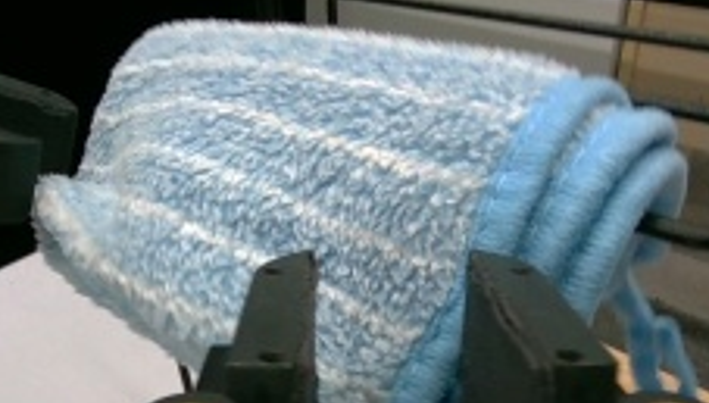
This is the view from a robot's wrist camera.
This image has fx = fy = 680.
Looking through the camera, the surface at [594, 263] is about 132 mm away.
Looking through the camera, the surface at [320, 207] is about 150 mm away.
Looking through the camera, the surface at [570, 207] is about 132 mm away.
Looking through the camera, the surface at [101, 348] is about 491 mm away.
